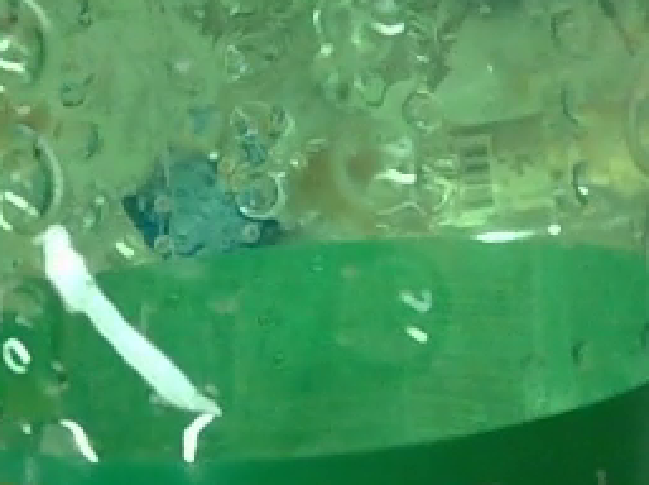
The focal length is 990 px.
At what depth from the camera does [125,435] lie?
0.152 feet

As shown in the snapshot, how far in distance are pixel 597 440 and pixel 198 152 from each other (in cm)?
2.4

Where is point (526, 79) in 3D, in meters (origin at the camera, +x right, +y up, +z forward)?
(0.010, 0.008, 0.048)

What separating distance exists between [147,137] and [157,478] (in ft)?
0.052

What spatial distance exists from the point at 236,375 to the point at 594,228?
19 mm

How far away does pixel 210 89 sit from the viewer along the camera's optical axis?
0.046m

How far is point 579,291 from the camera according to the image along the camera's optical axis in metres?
0.049

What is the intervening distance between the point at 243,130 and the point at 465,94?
11 mm

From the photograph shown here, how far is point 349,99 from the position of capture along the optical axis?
46 mm

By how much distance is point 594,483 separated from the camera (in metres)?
0.049

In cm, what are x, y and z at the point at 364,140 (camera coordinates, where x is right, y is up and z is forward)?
(0.2, 0.5, 4.6)

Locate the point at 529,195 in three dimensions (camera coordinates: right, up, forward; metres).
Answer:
(0.010, 0.002, 0.048)

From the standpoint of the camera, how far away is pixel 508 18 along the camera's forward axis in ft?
0.157

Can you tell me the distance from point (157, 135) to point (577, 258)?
0.021m

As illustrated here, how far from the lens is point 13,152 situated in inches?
1.91

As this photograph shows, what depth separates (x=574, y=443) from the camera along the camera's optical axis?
0.158 ft

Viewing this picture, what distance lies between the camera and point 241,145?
0.046 m
